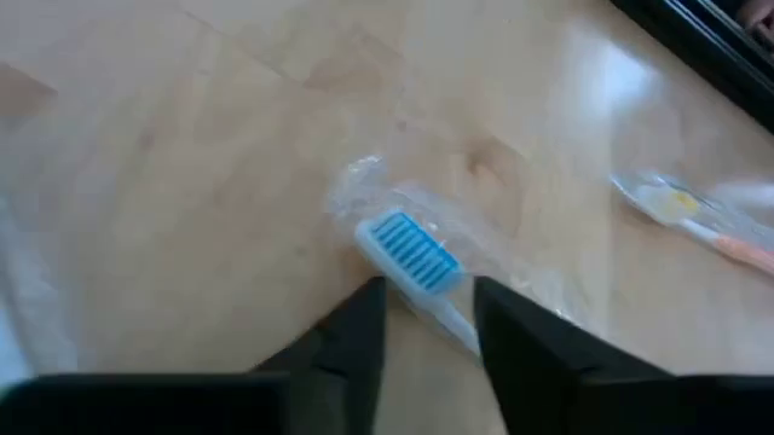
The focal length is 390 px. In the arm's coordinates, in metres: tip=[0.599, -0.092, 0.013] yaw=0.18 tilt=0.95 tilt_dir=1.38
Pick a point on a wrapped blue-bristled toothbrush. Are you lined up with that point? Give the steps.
Wrapped blue-bristled toothbrush: pixel (411, 256)
Where the gripper would land if lowered vertically: (426, 289)
Gap right in the picture: about -0.007 m
Gap up in the picture: about 0.007 m
Picture right, in the arm's axes = (cos(yaw), sin(yaw)) = (cos(0.18), sin(0.18)) = (0.984, 0.179)
Picture up, in the arm's axes = (-sin(yaw), cos(yaw)) = (-0.179, 0.984)
Move = gap right * picture right + gap up * picture up = -0.007 * (0.984, 0.179) + 0.007 * (-0.179, 0.984) = (-0.008, 0.006) m
Goal = tip + move = (0.599, -0.092) + (-0.008, 0.006) = (0.591, -0.086) m
Length of the move = sqrt((-0.008)^2 + 0.006^2) = 0.010 m
Lined up (within 0.02 m)? 0.010 < 0.02, so yes
